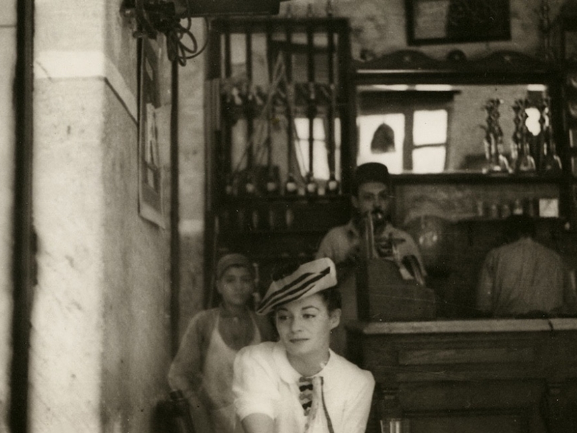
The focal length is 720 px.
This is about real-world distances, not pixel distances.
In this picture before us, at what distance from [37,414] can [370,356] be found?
160 cm

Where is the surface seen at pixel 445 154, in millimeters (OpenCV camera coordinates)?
(1217, -485, 5555)

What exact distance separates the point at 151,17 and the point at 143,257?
3.26 feet

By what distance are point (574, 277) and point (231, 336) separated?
3.26 metres

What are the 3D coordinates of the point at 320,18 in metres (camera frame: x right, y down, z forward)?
(0.25, -1.53, 5.55)

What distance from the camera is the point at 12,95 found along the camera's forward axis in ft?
6.96

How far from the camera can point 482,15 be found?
5.70 metres

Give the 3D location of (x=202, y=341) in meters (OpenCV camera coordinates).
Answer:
(-0.42, 0.61, 3.53)

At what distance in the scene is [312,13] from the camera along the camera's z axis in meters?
5.60

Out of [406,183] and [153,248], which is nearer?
[153,248]

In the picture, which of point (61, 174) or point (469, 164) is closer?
point (61, 174)

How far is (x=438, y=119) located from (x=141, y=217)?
10.9 feet

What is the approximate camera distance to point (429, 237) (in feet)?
18.1

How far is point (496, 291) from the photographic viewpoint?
4922 millimetres

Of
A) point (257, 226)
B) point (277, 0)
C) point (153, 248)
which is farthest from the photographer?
point (257, 226)

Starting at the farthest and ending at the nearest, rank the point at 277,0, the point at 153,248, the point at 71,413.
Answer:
the point at 153,248, the point at 277,0, the point at 71,413

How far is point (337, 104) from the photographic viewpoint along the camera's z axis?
5.49 metres

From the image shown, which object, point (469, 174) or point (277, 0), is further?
point (469, 174)

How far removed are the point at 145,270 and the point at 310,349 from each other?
0.92 metres

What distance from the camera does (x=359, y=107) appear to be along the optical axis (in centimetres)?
551

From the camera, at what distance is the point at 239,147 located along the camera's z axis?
5.47 meters

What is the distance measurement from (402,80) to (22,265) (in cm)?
398

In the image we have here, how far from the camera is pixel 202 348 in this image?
352 centimetres
